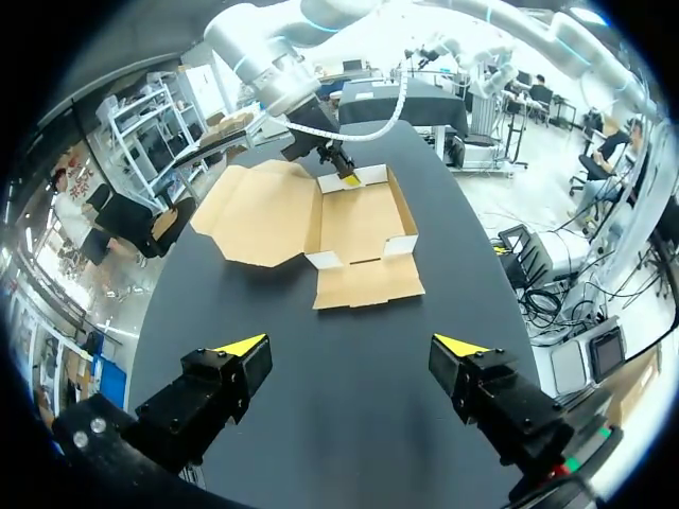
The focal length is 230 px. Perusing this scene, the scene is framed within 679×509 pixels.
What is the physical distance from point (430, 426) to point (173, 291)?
0.512m

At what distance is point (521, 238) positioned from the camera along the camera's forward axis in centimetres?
106.5

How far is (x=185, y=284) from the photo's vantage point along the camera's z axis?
14.56 inches

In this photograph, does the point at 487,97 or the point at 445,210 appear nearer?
the point at 445,210

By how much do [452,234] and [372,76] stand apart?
4185 mm

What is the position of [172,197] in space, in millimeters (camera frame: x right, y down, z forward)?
(-2373, -867, 2200)

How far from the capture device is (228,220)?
0.951ft

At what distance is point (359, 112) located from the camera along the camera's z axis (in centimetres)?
103.0

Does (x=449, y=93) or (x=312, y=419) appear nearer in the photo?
(x=312, y=419)

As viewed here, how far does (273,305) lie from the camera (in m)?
0.308

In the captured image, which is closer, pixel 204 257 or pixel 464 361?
pixel 464 361

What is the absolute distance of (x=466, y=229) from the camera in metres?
0.332

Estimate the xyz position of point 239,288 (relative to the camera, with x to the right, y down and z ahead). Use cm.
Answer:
(-18.3, 4.4, 33.8)

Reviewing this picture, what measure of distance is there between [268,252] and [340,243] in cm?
11.8

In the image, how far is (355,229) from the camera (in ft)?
1.210

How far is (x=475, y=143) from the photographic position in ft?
4.404

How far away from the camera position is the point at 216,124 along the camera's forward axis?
4.797 feet

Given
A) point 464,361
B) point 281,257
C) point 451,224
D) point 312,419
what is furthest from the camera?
point 451,224

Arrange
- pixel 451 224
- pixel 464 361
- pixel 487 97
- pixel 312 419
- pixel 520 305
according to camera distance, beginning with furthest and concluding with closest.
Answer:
pixel 487 97
pixel 520 305
pixel 451 224
pixel 312 419
pixel 464 361

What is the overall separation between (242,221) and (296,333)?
178 mm

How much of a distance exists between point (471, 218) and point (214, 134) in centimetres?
156.7

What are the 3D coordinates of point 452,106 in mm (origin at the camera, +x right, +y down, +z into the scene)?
(590, -896, 951)

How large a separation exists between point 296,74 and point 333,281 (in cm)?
32.0
